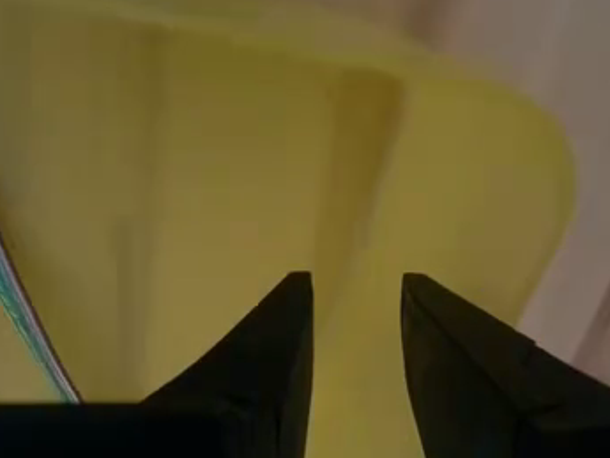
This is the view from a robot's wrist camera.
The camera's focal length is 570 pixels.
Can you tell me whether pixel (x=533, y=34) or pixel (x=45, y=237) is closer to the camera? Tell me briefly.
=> Looks like pixel (x=533, y=34).
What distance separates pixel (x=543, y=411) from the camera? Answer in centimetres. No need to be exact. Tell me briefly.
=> Its depth is about 6 cm.
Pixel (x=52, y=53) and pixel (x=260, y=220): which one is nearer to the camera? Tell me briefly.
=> Pixel (x=52, y=53) is closer to the camera.
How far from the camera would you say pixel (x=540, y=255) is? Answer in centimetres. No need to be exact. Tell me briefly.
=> It's roughly 16 cm from the lens.
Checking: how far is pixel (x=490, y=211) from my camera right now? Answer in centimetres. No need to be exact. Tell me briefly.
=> 16 cm or so.
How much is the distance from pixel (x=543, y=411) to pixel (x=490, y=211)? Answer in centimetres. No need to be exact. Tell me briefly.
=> approx 10 cm
